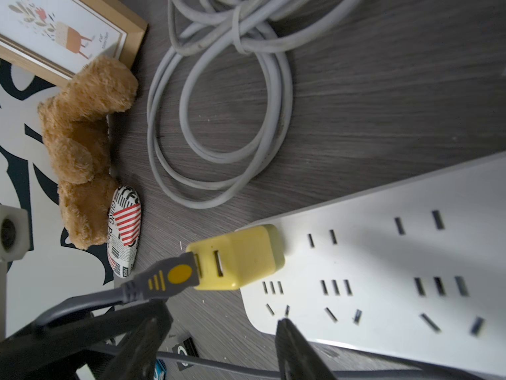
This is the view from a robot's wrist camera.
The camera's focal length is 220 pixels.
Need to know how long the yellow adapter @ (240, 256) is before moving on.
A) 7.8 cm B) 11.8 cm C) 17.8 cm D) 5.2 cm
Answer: D)
